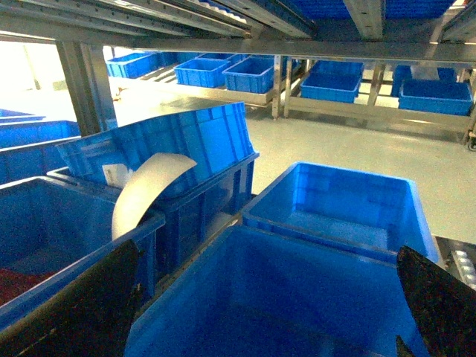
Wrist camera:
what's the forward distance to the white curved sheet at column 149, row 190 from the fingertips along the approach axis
34.6 cm
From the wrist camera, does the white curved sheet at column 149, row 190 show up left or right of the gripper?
Left
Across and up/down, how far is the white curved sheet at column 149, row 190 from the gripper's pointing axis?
16.0 cm left, then 18.7 cm down
